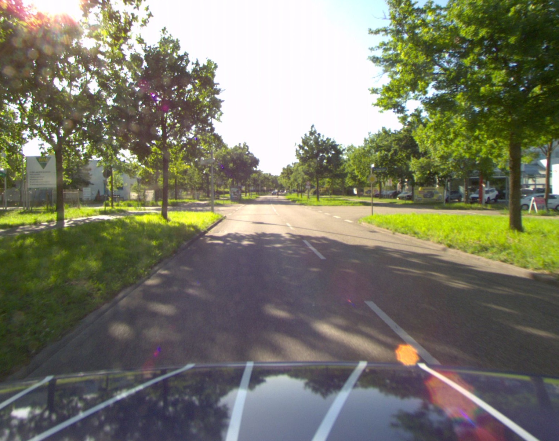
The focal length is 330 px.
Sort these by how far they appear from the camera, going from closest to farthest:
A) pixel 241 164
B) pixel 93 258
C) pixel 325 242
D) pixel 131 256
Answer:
pixel 93 258
pixel 131 256
pixel 325 242
pixel 241 164

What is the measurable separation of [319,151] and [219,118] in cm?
2877

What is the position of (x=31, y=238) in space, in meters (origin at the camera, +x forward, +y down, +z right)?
(10.07, 0.58, -7.96)

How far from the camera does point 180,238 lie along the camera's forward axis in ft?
36.2

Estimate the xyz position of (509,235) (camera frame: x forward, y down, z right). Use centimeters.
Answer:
(1120, 40, 709)

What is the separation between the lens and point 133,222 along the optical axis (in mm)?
15783

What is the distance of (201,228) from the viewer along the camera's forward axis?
1378cm

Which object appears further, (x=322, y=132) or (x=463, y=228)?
(x=322, y=132)

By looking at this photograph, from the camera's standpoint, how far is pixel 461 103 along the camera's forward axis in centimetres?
879

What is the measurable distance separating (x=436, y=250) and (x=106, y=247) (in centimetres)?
937

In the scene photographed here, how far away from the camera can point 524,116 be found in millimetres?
8084

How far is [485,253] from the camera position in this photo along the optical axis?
863cm

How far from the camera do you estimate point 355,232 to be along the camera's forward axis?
14.0 meters

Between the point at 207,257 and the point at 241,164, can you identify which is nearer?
the point at 207,257

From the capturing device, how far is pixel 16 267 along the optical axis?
6501 mm

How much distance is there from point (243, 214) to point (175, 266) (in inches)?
686

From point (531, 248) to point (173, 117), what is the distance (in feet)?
44.2

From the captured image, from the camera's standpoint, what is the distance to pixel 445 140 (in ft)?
32.8

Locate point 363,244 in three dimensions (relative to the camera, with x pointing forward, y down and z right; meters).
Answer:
(11.03, 0.73, 2.61)

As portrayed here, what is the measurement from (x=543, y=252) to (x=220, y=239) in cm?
890

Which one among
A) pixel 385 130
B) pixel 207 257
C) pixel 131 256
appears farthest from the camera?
pixel 385 130

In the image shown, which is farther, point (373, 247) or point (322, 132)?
point (322, 132)

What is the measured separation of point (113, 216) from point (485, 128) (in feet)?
64.0
